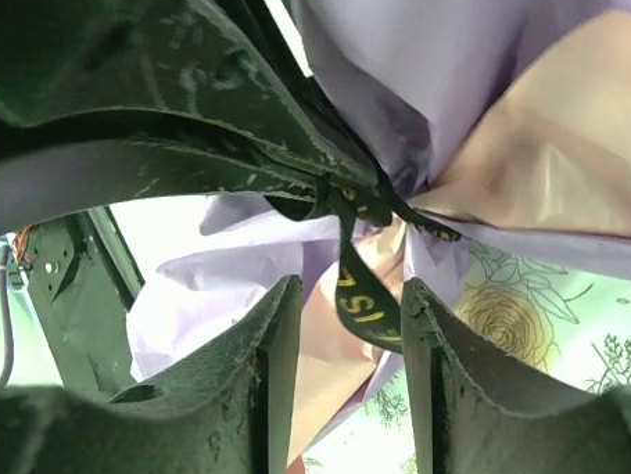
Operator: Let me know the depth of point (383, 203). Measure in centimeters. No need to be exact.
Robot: 17
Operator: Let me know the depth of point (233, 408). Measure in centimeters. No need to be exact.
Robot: 7
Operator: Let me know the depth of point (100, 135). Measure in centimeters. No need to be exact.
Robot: 9
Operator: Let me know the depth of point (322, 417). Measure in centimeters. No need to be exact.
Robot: 20
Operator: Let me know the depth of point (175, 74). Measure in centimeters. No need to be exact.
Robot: 9
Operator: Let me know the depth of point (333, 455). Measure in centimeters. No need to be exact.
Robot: 26
